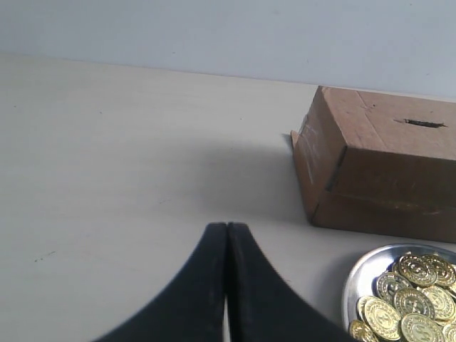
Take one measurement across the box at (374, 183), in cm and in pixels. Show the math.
Physical span ~ 16.4 cm
Edge pixels: (369, 232), (384, 94)
Span in the image = sqrt((384 - 369)**2 + (232 - 94)**2) = 139 px
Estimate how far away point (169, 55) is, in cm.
63.6
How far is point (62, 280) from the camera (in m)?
0.286
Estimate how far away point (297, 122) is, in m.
0.552
